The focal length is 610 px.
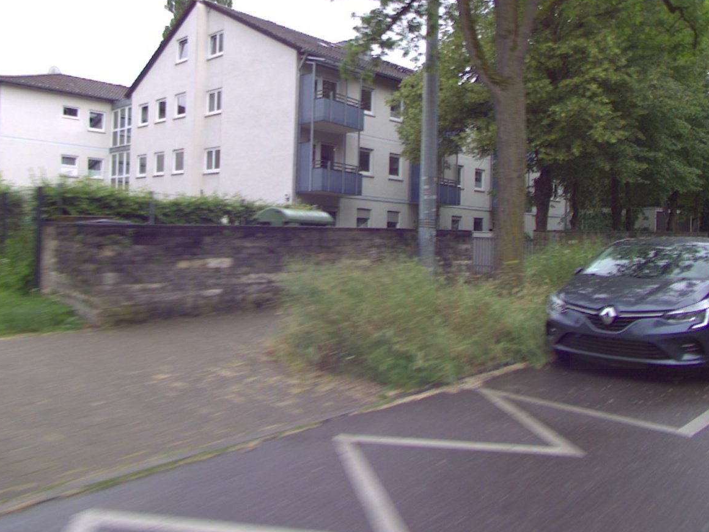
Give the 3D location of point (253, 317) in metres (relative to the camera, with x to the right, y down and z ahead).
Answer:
(-1.51, 0.74, 9.01)

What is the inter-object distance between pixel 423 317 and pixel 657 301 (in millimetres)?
2327

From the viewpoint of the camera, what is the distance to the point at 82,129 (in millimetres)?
33472

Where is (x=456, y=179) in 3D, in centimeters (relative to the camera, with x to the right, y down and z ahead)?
(524, -438, 3279)

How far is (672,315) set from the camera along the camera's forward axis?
21.9ft

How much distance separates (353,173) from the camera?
2601 cm

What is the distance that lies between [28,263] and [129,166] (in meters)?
24.8

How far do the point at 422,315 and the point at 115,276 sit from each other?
4.12 metres

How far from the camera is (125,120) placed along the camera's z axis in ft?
110

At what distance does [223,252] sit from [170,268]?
39.3 inches

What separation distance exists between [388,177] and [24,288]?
21.8 m

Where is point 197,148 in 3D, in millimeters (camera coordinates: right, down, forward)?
(-7759, -5547, 28945)

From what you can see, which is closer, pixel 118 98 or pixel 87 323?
pixel 87 323

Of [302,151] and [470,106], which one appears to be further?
[302,151]

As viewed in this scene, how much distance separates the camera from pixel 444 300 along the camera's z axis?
7.80m

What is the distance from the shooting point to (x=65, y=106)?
114ft

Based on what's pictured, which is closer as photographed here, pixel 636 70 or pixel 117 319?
pixel 117 319

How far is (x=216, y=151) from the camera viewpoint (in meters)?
28.9

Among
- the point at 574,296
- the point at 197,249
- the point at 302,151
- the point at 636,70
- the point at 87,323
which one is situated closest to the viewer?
the point at 574,296

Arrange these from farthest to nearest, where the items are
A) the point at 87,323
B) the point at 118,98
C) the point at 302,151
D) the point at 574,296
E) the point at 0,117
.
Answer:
the point at 118,98, the point at 0,117, the point at 302,151, the point at 87,323, the point at 574,296

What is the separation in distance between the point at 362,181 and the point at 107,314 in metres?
21.2

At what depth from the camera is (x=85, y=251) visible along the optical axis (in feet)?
26.5

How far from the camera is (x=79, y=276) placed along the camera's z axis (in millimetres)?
8261
